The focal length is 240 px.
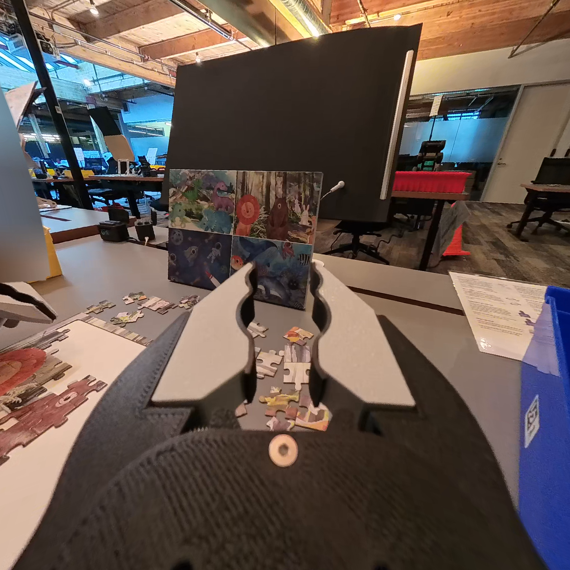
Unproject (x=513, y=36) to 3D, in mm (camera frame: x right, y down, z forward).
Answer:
(4009, -4363, 4192)

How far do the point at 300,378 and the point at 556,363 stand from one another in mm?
213

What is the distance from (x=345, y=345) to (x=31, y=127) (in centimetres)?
737.3

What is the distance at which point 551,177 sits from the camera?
3.363 m

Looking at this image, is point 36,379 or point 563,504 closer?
point 563,504

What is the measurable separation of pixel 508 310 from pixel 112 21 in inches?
282.58

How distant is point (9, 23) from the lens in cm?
386.5

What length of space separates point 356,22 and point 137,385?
256.88 inches

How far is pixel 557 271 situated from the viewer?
7.517 ft

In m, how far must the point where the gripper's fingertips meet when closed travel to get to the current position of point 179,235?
0.396

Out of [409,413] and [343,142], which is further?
[343,142]

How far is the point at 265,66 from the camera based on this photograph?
0.425m

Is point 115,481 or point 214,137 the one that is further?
point 214,137

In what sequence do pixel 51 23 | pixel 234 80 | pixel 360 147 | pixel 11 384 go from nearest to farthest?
pixel 11 384
pixel 360 147
pixel 234 80
pixel 51 23

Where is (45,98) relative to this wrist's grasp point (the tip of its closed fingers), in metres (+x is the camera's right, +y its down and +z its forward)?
(-1.217, -0.935, 1.064)

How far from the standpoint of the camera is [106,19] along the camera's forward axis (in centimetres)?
437.9

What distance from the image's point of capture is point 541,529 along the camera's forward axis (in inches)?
5.11

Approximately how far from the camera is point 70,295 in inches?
17.69

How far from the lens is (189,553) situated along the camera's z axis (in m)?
0.038

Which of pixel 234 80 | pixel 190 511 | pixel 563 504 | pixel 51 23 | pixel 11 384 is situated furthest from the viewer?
pixel 51 23

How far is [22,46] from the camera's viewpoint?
161.11 inches

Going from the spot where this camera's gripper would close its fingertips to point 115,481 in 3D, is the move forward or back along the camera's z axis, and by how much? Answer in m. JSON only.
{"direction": "back", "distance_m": 0.107}

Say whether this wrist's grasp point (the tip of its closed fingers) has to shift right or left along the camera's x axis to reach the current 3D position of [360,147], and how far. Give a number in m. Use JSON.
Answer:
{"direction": "right", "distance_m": 0.120}

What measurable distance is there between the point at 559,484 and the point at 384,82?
47.5cm

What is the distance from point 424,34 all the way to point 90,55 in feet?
21.674

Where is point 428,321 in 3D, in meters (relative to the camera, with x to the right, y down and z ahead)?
(0.229, 0.059, 0.382)

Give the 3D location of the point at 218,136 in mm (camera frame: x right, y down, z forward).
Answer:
(-129, -290, 465)
